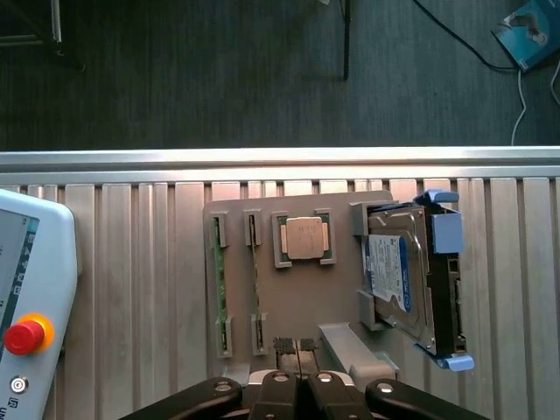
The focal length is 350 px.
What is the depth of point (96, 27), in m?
1.24
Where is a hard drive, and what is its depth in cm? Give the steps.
Position in the image: (413, 245)
Endpoints: (411, 203), (416, 341)
Span in the image = sqrt((416 - 411)^2 + (341 - 203)^2) = 138 px
Real span ≈ 10.2 cm
Distance = focal length * real span / span in the image = 350 * 10.2 / 138 = 25.9 cm
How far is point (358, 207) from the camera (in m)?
0.36
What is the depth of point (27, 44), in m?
1.09
